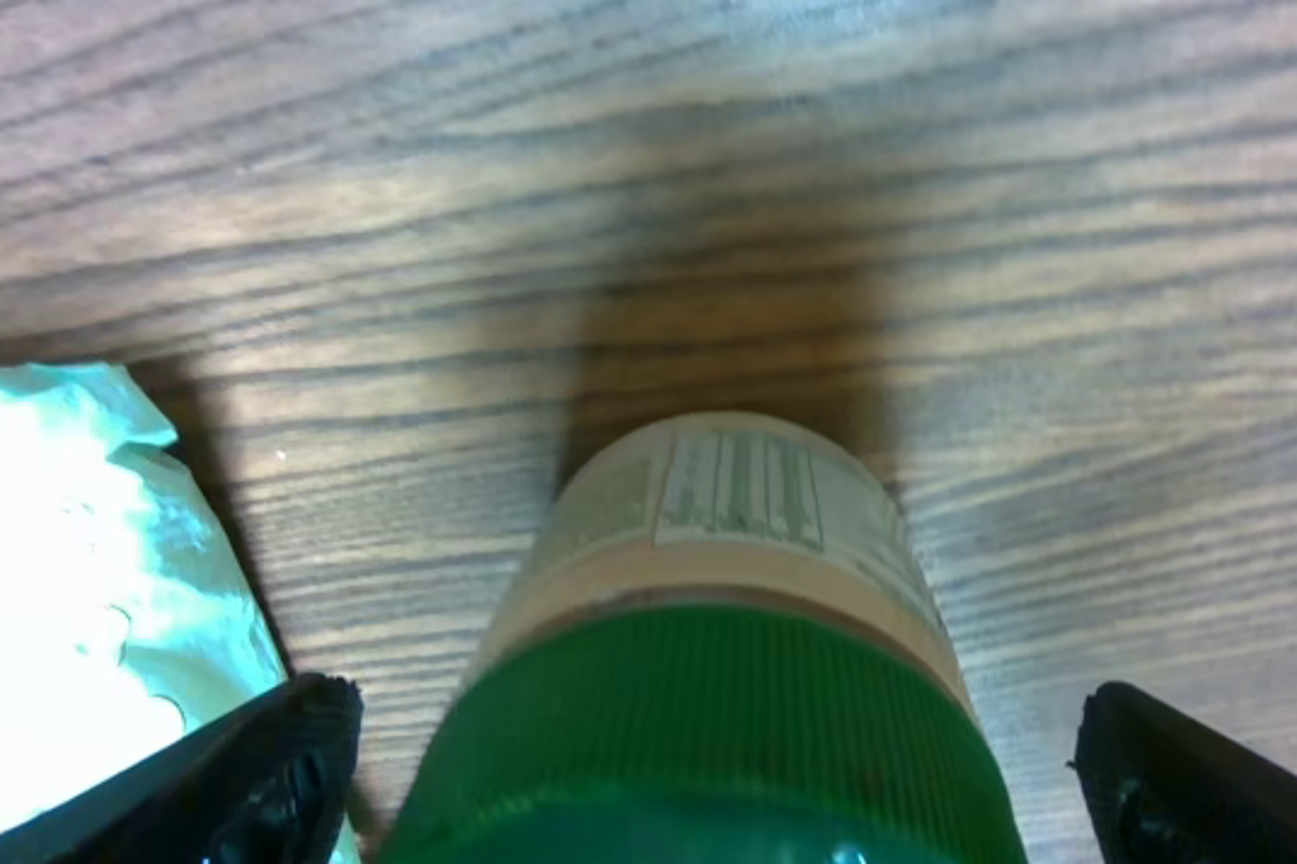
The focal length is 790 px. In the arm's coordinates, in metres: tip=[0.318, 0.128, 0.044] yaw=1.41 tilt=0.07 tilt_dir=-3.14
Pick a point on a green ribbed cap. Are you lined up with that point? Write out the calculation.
Green ribbed cap: pixel (715, 703)
Where the gripper would land: (726, 524)
Offset right in the image ≈ 0.000 m
Offset up in the image ≈ 0.022 m, after correcting for the viewing angle (in raw pixels, the point is below the landing spot)
Image right, in the arm's axes = (cos(yaw), sin(yaw)) = (cos(1.41), sin(1.41)) = (0.160, 0.987)
Image up, in the arm's axes = (-sin(yaw), cos(yaw)) = (-0.987, 0.160)
Move = offset right * image right + offset up * image up = 0.000 * (0.160, 0.987) + 0.022 * (-0.987, 0.160) = (-0.022, 0.004) m
New position = tip + move = (0.318, 0.128) + (-0.022, 0.004) = (0.296, 0.132) m
Length of the move = sqrt((-0.022)^2 + 0.004^2) = 0.022 m
Lined up (within 0.02 m)? 0.022 >= 0.02, so no
